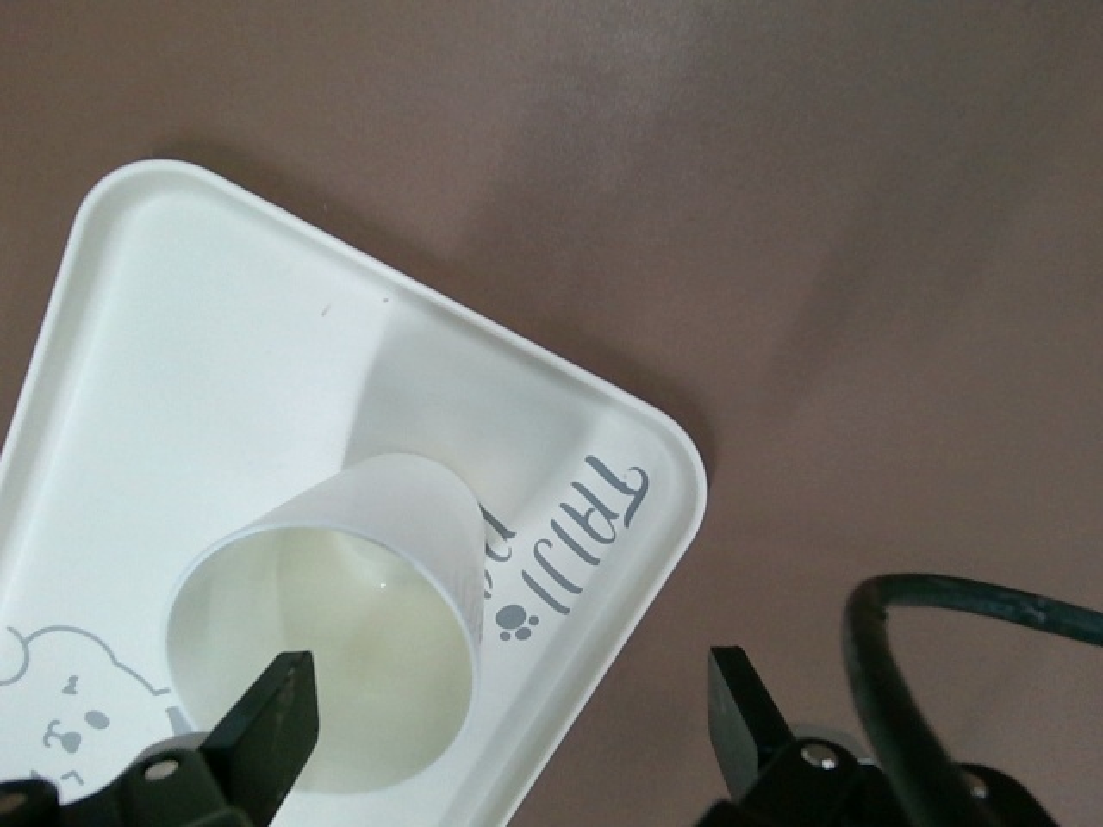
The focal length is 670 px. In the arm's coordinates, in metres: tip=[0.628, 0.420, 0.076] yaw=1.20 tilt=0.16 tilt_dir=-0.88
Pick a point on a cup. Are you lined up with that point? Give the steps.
Cup: pixel (357, 572)
Spot straight below the gripper: (538, 533)
Offset right in the image ≈ -0.062 m
Offset up in the image ≈ -0.010 m
Image right, in the arm's axes = (cos(yaw), sin(yaw)) = (cos(1.20), sin(1.20)) = (0.362, 0.932)
Image up, in the arm's axes = (-sin(yaw), cos(yaw)) = (-0.932, 0.362)
Move = offset right × image right + offset up × image up = -0.062 × (0.362, 0.932) + (-0.010) × (-0.932, 0.362) = (-0.013, -0.061) m
Goal = tip + move = (0.628, 0.420) + (-0.013, -0.061) = (0.615, 0.359) m
Length of the move = √((-0.013)² + (-0.061)²) = 0.062 m
Lined up (within 0.02 m)? 0.062 ≥ 0.02, so no
